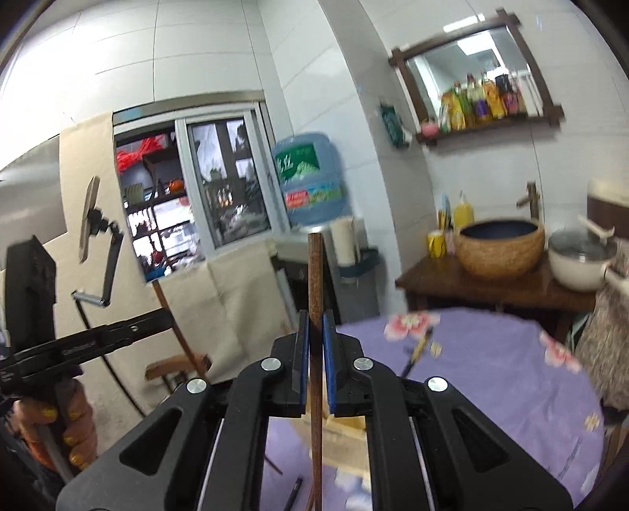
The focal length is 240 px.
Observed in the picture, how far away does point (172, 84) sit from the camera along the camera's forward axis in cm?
80.1

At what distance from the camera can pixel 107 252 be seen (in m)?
0.699

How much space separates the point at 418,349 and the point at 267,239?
0.861 meters

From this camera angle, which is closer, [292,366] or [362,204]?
[292,366]

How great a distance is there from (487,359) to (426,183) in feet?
3.082

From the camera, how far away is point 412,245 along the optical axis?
1.005 metres

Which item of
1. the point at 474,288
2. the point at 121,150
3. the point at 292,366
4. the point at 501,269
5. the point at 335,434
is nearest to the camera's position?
the point at 292,366

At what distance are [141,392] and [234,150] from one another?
1.282 m

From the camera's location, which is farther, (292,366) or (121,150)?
(121,150)

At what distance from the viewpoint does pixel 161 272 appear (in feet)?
3.086

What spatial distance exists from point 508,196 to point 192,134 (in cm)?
148.7

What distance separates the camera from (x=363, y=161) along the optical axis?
93.0 cm

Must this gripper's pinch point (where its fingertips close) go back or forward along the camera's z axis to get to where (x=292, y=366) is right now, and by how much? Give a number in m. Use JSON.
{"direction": "back", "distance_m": 0.049}

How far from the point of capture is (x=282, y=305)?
1201mm

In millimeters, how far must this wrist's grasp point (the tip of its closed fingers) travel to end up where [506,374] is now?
444

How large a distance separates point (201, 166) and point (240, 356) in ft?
3.078

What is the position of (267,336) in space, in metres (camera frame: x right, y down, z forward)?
(-0.235, 0.416, 1.149)

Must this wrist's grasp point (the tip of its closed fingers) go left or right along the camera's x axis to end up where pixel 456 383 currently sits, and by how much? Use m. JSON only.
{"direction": "right", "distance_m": 0.268}

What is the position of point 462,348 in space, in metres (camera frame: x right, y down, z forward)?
(0.328, 0.210, 0.430)

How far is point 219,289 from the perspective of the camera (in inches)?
39.93

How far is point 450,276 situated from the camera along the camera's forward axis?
795 millimetres

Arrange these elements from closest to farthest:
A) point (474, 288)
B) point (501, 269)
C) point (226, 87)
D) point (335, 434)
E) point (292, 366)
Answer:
point (292, 366) < point (335, 434) < point (501, 269) < point (474, 288) < point (226, 87)

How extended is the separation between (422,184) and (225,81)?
1.137 m

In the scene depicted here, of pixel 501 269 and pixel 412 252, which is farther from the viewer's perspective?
pixel 412 252

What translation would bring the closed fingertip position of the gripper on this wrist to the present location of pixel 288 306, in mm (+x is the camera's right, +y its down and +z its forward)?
(-134, 234, 1093)

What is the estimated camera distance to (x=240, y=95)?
1021 millimetres

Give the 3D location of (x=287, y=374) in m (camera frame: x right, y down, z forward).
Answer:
(-0.009, 0.042, 0.077)
